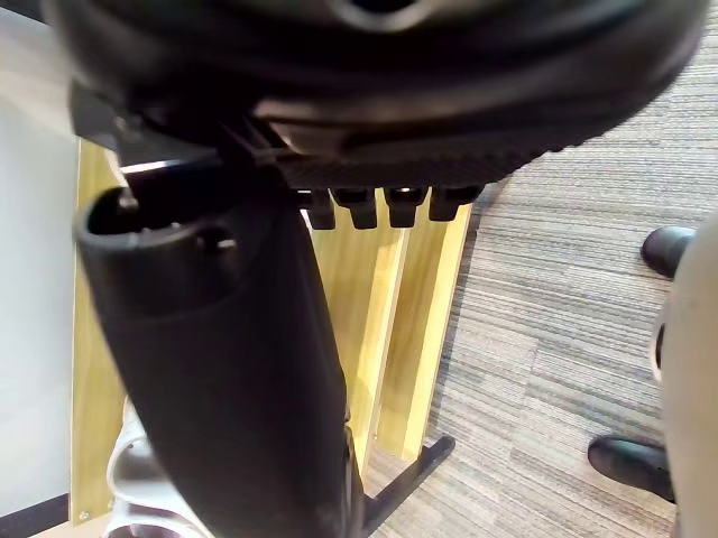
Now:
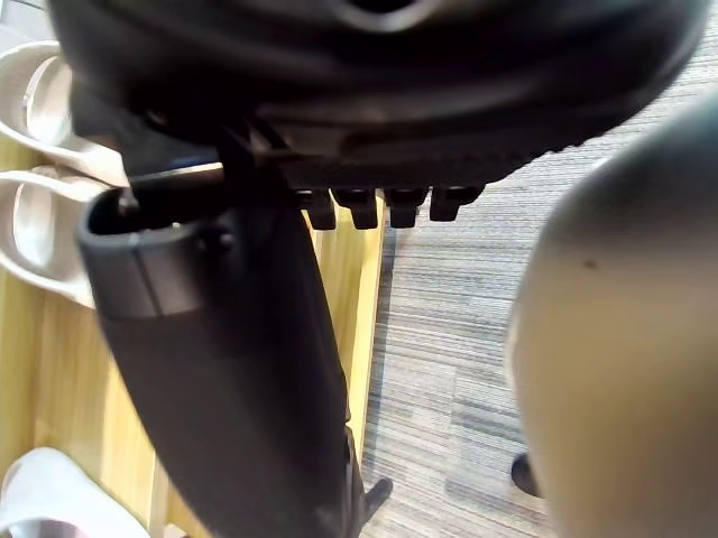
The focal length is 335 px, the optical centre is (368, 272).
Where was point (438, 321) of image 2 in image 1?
[523, 288]
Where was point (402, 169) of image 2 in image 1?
on the gripper
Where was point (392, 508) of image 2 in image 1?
[452, 464]
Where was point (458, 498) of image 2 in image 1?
[523, 467]
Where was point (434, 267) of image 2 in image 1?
[527, 229]
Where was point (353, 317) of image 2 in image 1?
[434, 277]
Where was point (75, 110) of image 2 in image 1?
on the gripper
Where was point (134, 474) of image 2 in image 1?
hidden
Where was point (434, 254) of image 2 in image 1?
[528, 216]
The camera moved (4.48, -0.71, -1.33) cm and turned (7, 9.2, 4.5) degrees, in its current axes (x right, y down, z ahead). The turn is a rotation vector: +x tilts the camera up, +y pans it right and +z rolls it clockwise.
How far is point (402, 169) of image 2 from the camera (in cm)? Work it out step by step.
In image 1: it moves with the camera, so can't triangulate
Depth ≈ 6.0 cm
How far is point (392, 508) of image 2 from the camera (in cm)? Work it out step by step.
In image 1: (452, 464)
Lens distortion: small
With the camera's turn undone = (452, 464) rotated by (-7, -9.2, -4.5) degrees = (418, 510)
Disparity in x = 418 − 392 = 26 px
Pixels from centre = 418 − 368 = 50 px
Depth = (focal length × move right − pixels from centre × move ahead) / disparity = (335 × 4.48 − 50 × (-1.33)) / 26 = (1500.8 − (-66.5)) / 26 = 1567.3 / 26 = 60.3 cm
